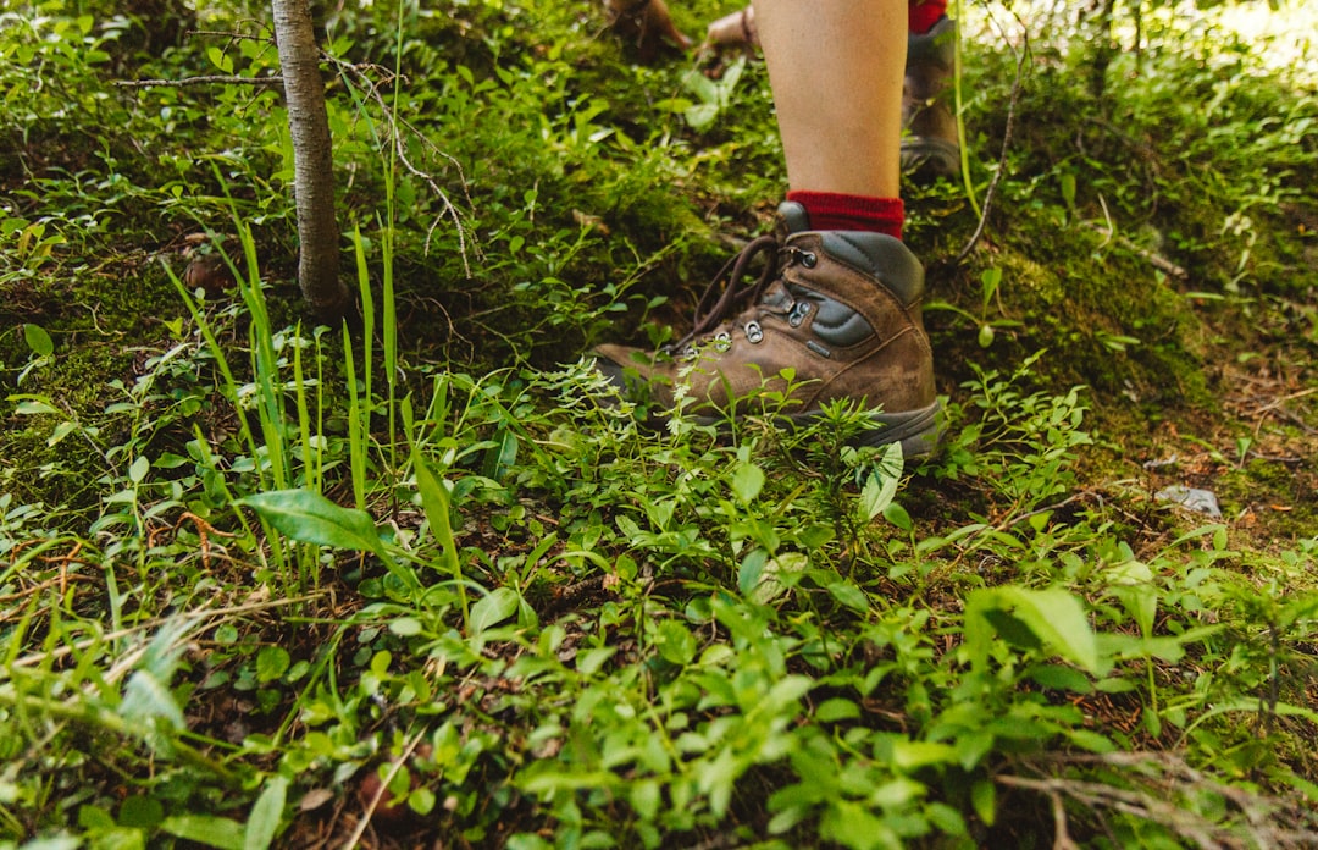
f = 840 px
In the real scene, the red sock located at (852, 211) and the vine stem located at (1006, 148) are separated by 25 cm, point to point.
Comparing how far the red sock located at (852, 211) and the small green leaf located at (315, 520) are from the camera, the nearer is the small green leaf.
The hiking boot located at (806, 337) lies at roughly 70 cm from the camera.
The vine stem located at (1006, 148) and the point at (1119, 235) differ in depth, and the closer of them is the vine stem located at (1006, 148).
The distance separating the point at (824, 186) and the hiking boot located at (806, 337) is roughly 12 cm.
